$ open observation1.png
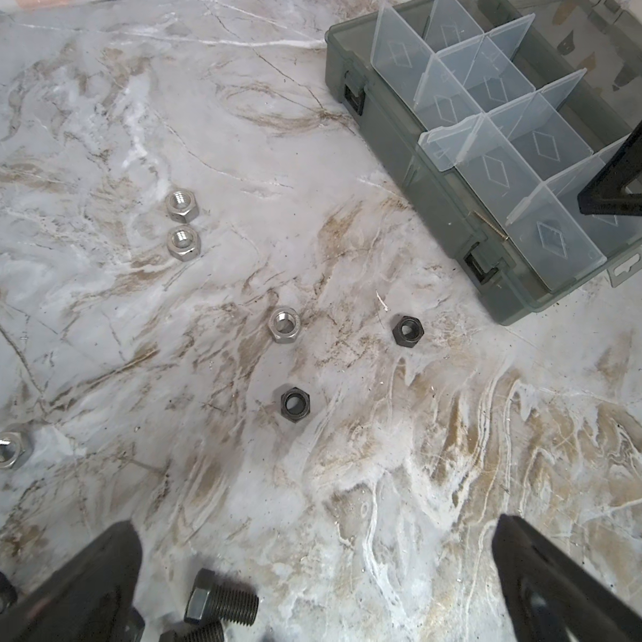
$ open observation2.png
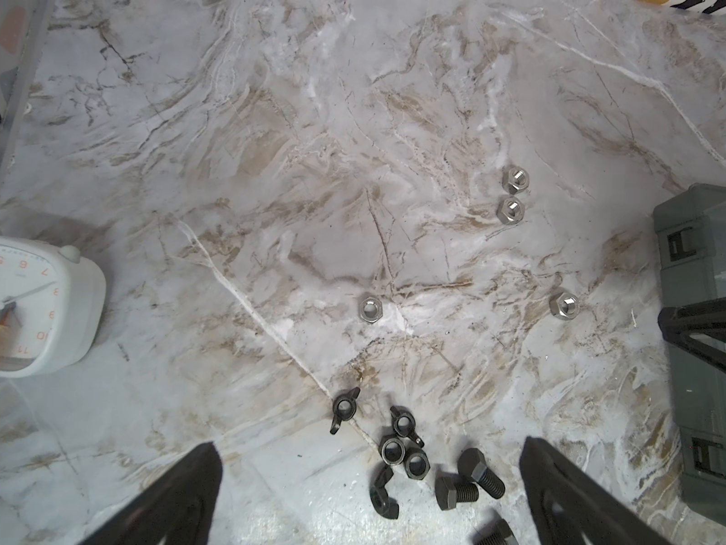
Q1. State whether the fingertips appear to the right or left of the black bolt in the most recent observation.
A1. left

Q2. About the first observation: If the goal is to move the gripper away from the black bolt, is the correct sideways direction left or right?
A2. right

